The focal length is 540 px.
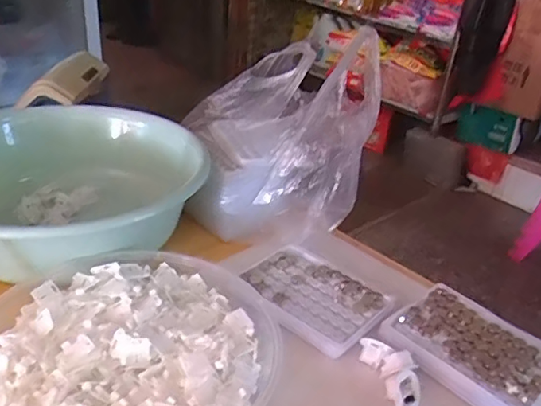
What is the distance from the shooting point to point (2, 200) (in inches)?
23.96

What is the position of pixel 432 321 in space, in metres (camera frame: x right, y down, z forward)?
(0.143, 0.104, 0.479)

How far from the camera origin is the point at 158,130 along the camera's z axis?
66.0 cm

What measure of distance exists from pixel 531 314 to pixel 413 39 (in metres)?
1.337

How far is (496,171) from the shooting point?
2388mm

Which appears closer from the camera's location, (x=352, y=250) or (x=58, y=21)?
(x=352, y=250)

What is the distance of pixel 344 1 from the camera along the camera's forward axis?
2.700 m

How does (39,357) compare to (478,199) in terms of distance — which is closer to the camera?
(39,357)

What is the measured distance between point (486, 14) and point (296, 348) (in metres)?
2.107

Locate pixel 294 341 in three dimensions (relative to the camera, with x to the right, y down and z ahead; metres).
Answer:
(0.021, 0.118, 0.464)

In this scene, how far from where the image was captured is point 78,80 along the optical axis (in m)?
1.075

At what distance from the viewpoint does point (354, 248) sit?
626 millimetres

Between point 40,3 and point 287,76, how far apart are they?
5.021ft

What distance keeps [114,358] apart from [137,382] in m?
0.025

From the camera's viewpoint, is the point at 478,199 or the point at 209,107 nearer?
the point at 209,107

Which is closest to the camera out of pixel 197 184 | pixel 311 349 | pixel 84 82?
pixel 311 349

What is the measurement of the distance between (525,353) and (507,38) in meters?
2.134

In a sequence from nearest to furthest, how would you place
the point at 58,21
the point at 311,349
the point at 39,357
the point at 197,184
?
the point at 39,357
the point at 311,349
the point at 197,184
the point at 58,21

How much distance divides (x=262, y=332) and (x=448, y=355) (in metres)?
0.153

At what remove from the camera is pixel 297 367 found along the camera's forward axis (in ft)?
1.469

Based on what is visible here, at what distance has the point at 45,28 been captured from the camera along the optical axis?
6.217 ft

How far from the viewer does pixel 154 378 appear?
1.302 ft

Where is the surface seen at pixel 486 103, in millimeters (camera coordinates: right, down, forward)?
(977, -448, 2459)
